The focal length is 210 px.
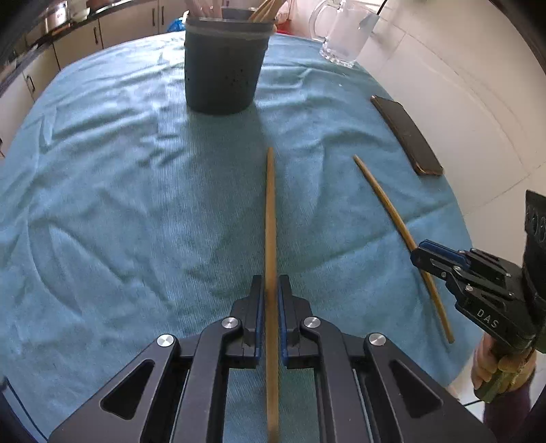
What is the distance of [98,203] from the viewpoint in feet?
0.408

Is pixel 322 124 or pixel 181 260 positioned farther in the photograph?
pixel 322 124

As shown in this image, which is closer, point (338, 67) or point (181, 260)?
point (181, 260)

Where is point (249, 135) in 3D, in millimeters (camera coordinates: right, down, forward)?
(-20, -84, 180)

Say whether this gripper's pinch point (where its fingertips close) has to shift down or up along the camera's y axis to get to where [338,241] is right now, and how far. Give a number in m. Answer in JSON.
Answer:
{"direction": "up", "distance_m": 0.023}

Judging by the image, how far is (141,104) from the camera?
0.555 feet

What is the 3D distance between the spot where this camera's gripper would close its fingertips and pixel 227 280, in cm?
2.8

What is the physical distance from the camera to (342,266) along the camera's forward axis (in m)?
0.153

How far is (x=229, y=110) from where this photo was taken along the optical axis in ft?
0.594

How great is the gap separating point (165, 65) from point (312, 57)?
26.5cm

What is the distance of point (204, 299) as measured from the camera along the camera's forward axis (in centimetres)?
12.3

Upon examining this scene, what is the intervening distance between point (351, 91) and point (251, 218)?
283 mm

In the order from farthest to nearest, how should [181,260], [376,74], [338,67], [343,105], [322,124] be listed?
[376,74] → [338,67] → [343,105] → [322,124] → [181,260]

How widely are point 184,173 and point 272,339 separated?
135 mm

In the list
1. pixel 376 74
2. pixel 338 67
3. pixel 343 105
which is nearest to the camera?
pixel 343 105

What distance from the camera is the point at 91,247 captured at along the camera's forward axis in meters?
0.112

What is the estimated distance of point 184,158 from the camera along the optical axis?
15.6 centimetres

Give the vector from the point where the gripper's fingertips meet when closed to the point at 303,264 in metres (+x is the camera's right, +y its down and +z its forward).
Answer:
(0.023, -0.008, 0.016)

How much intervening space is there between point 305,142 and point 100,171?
19.5cm

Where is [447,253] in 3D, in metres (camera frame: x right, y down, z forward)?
(0.156, 0.023, 0.137)

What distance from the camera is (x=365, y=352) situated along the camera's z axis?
0.060m

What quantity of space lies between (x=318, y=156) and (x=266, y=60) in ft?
0.685

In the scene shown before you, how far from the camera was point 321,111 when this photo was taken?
22.2 centimetres

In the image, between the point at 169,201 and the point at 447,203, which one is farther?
the point at 447,203

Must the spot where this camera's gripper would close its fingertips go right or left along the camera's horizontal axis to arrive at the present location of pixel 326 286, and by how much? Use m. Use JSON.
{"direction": "right", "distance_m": 0.040}

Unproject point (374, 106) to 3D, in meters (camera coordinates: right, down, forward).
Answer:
(0.168, -0.198, 0.272)

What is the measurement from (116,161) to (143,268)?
10.1cm
